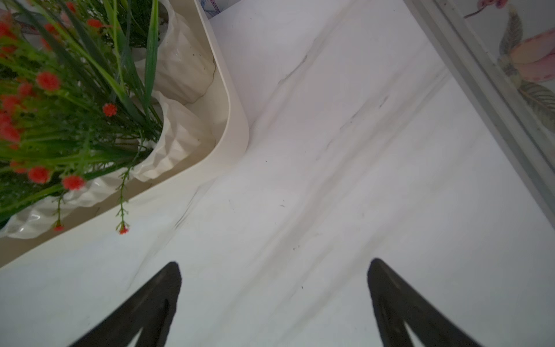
the pot located at (177, 141) gripper-relative location - 9.8 cm to the left, 2.0 cm up, 12.6 cm forward
